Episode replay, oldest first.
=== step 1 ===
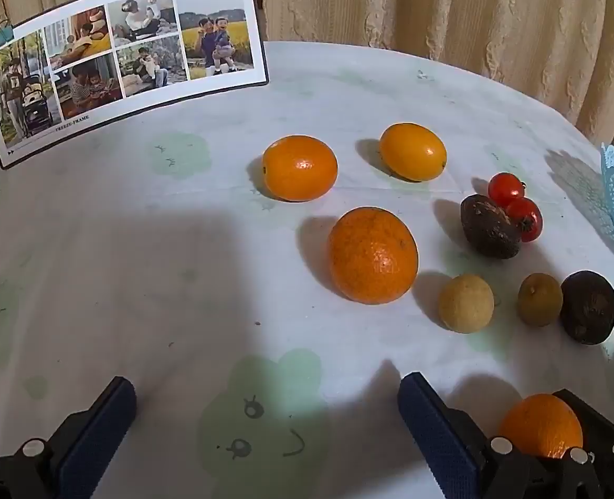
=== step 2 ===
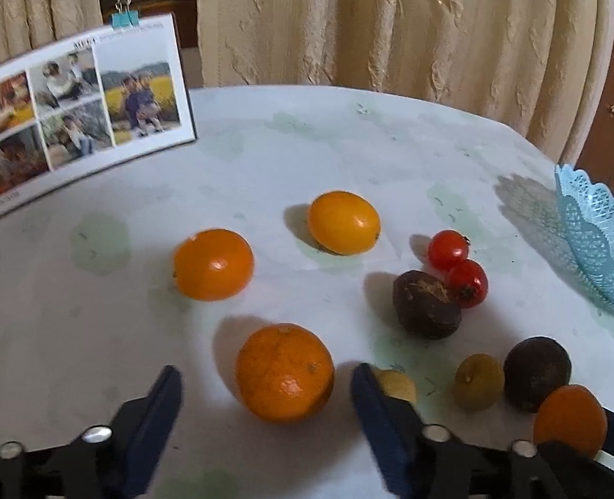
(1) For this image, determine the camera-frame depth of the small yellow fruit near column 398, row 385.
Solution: 11.9cm
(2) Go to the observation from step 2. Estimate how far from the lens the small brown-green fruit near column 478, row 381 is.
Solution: 12.3cm
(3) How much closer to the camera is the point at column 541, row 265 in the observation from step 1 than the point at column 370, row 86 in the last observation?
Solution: 41.9cm
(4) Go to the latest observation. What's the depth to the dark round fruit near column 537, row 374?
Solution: 12.4cm
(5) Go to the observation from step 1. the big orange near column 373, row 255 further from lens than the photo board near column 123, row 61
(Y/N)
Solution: N
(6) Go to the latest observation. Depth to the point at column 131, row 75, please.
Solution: 23.8cm
